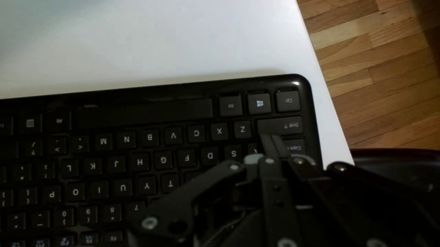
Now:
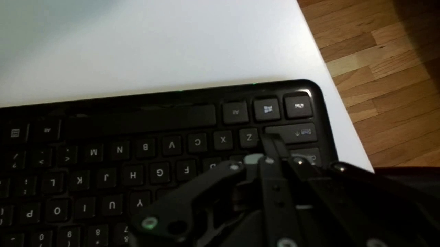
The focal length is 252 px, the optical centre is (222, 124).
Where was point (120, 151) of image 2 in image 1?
[127, 140]
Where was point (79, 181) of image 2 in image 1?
[92, 167]
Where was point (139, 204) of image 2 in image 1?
[147, 187]
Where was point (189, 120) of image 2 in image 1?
[188, 113]
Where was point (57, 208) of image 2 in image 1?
[76, 190]
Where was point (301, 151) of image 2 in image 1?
[288, 142]
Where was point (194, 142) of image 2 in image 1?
[193, 133]
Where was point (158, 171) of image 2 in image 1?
[162, 158]
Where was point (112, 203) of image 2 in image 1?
[123, 186]
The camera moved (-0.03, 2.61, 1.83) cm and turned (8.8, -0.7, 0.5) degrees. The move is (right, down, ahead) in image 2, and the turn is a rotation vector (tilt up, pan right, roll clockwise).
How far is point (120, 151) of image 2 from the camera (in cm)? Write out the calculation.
In image 1: (127, 140)
Lens distortion: small
Without the rotation = (127, 140) rotated by (-8.8, 0.7, -0.5) degrees = (129, 180)
Shift in y = 180 - 151 = 29 px
Pixels from centre = 180 - 124 = 56 px
Depth = (focal length · move down - pixels from centre · move ahead) / shift = (252 · 2.61 - 56 · 1.83) / 29 = (657.72 - 102.48) / 29 = 555.24 / 29 = 19.1 cm
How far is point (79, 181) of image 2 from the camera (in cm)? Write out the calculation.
In image 1: (92, 167)
Lens distortion: small
Without the rotation = (92, 167) rotated by (-8.8, 0.7, -0.5) degrees = (91, 209)
Shift in y = 209 - 181 = 28 px
Pixels from centre = 209 - 124 = 85 px
Depth = (focal length · move down - pixels from centre · move ahead) / shift = (252 · 2.61 - 85 · 1.83) / 28 = (657.72 - 155.55) / 28 = 502.17 / 28 = 17.9 cm
